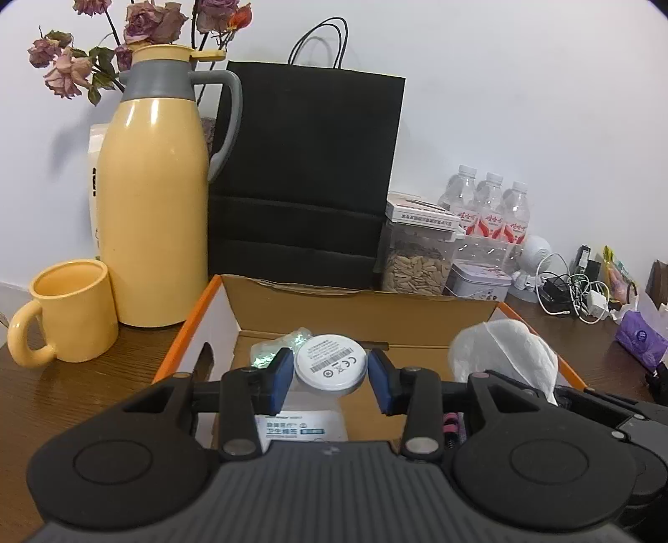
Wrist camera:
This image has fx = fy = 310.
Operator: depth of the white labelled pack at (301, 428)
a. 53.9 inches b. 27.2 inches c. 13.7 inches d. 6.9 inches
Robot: d.
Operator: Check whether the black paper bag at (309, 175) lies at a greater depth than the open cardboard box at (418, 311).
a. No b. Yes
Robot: b.
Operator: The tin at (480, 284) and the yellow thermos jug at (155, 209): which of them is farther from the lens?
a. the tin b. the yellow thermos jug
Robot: a.
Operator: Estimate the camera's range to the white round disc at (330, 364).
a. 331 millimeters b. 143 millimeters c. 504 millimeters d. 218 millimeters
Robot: b.
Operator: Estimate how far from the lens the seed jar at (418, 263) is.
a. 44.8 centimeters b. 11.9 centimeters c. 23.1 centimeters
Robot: a.
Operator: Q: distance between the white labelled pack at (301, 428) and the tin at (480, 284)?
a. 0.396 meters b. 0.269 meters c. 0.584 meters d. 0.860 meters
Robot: a.
